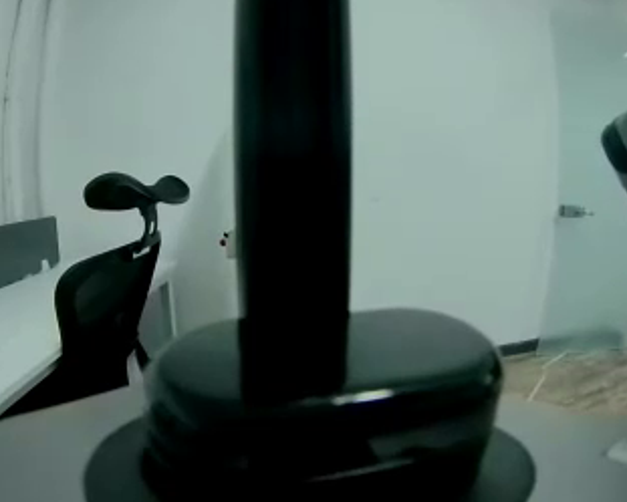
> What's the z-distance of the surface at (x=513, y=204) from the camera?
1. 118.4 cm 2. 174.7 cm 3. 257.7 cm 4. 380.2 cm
2. 174.7 cm
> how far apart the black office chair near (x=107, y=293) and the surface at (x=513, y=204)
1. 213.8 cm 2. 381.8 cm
1. 213.8 cm
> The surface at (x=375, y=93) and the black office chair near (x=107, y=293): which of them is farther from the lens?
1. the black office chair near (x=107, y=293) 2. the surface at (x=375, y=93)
2. the surface at (x=375, y=93)
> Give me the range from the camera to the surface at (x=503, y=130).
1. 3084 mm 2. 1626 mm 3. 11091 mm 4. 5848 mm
2. 1626 mm
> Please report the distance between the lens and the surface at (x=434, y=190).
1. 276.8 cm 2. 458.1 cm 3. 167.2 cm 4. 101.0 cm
3. 167.2 cm
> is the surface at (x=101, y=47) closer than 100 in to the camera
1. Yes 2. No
1. Yes
